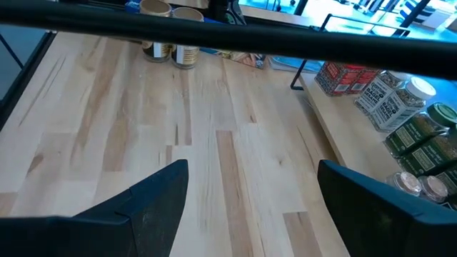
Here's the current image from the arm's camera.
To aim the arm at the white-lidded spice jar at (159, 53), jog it 167 mm left and 37 mm up.
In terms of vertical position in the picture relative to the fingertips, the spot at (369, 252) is further down.
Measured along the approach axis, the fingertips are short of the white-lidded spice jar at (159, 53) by 414 mm.
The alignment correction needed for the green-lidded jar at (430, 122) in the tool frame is 308 mm right and 62 mm down.
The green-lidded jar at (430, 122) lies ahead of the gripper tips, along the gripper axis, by 254 mm.
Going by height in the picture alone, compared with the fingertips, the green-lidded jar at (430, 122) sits higher.
